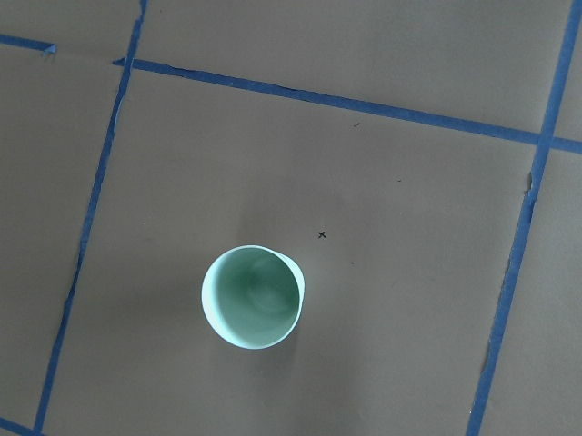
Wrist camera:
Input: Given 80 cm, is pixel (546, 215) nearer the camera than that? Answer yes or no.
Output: Yes.
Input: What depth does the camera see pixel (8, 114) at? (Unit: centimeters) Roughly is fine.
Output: The depth is 45 cm.
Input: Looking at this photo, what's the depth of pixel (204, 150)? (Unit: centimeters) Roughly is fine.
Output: 41 cm from the camera.
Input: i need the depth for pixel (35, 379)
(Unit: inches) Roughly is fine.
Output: Roughly 17 in.
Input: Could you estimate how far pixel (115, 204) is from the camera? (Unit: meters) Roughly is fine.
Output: I'd estimate 0.43 m.
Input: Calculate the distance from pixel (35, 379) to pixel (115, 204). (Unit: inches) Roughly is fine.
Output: It's about 8 in.
